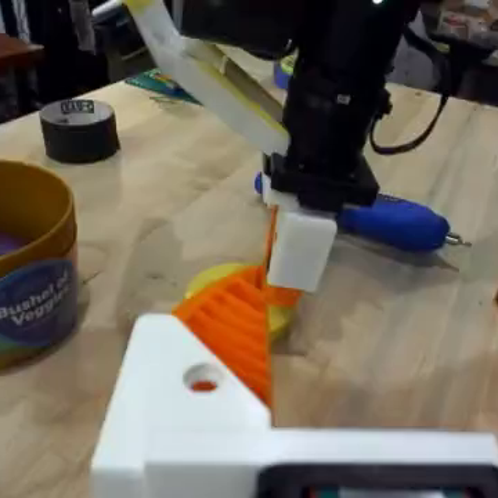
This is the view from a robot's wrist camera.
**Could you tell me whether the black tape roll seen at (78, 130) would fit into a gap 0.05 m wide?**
No.

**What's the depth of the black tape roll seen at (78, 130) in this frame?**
56.9 cm.

